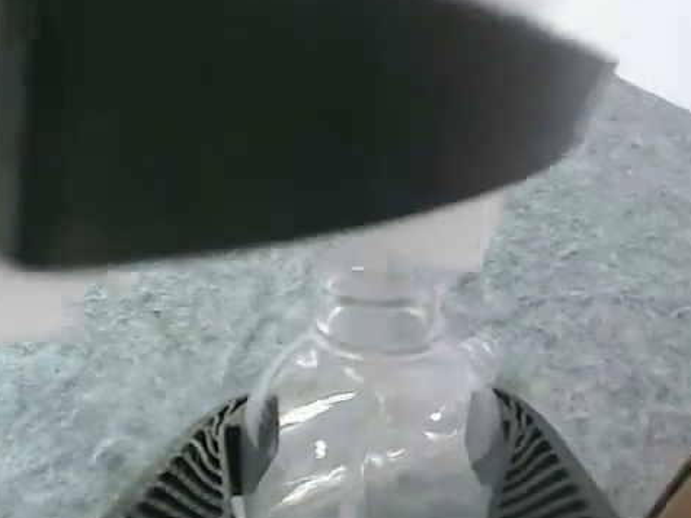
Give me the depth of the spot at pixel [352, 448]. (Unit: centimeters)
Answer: Approximately 14 cm
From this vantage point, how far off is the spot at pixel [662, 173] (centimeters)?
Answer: Approximately 35 cm
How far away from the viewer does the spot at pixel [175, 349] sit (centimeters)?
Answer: Approximately 25 cm
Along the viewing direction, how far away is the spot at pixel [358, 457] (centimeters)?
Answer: Approximately 14 cm
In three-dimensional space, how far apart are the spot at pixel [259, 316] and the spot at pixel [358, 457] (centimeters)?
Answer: Approximately 13 cm
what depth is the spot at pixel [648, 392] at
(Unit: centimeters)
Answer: Approximately 25 cm
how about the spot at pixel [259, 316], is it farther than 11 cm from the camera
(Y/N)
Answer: Y
